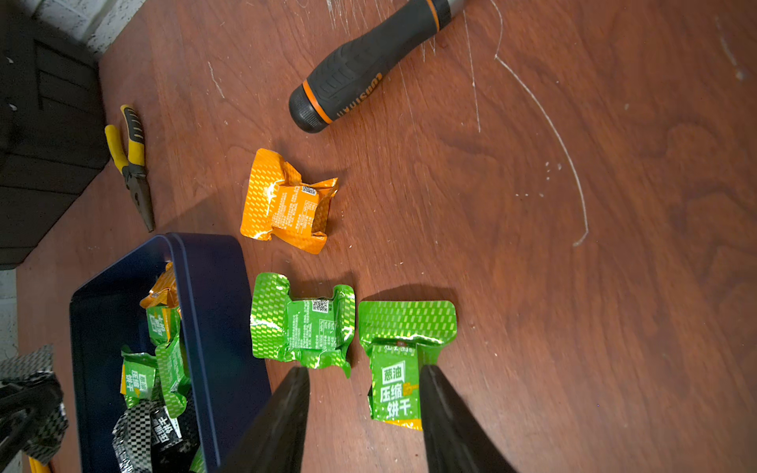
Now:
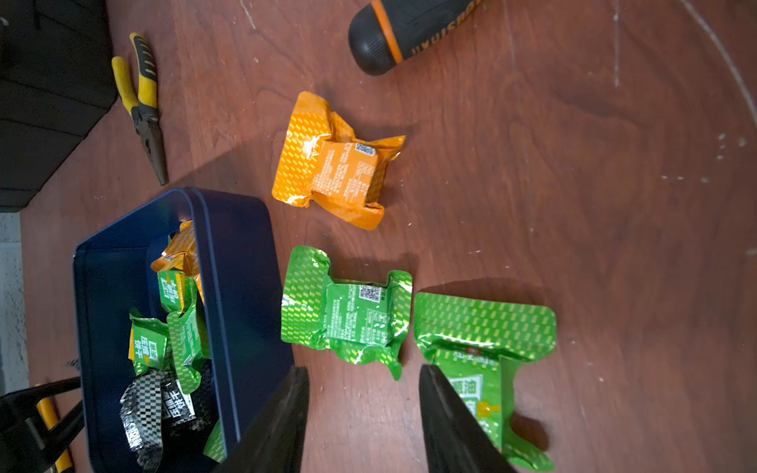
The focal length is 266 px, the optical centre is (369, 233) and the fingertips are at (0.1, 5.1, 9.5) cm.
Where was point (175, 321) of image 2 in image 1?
[163, 353]
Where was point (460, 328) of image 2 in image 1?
[389, 326]
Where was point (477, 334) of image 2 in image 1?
[401, 329]
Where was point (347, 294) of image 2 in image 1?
[303, 309]
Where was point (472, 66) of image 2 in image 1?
[384, 122]
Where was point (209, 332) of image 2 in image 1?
[189, 357]
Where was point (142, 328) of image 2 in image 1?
[132, 363]
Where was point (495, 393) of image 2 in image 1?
[414, 375]
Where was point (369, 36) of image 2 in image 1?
[302, 107]
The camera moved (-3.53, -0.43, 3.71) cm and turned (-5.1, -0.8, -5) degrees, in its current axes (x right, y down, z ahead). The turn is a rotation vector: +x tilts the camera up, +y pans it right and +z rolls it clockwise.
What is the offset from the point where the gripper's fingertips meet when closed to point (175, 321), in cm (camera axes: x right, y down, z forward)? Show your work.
Same point in image 1: (163, 353)
Lens distortion: small, but non-square pixels can throw off triangulation
Estimated depth ≈ 22.7 cm
Right of the camera ≈ -16.5 cm
Down from the camera ≈ 7.0 cm
Offset = (right, down, depth) − fingertips = (-16.5, 7.0, 22.7) − (0.1, 5.1, 9.5) = (-16.6, 1.9, 13.2) cm
Would closing now pinch that exact spot? no
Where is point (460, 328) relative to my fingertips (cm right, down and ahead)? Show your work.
Same point in image 1: (389, 326)
Lens distortion: small
Without the rotation = (389, 326) rotated by (5.1, 0.8, 5) degrees = (385, 302)
Parallax in x = 385 − 460 = -75 px
Pixels from centre = 385 − 369 = 16 px
Depth = (focal length × move right − pixels from centre × move ahead) ÷ parallax = (266 × (-3.53) − 16 × 3.71) ÷ (-75) = (-938.98 − 59.36) ÷ (-75) = -998.34 ÷ (-75) = 13.3 cm
Right of the camera ≈ 4.6 cm
Down from the camera ≈ 4.4 cm
Offset = (right, down, depth) − fingertips = (4.6, 4.4, 13.3) − (0.1, 5.1, 9.5) = (4.5, -0.7, 3.8) cm
Would closing now pinch that exact spot? no
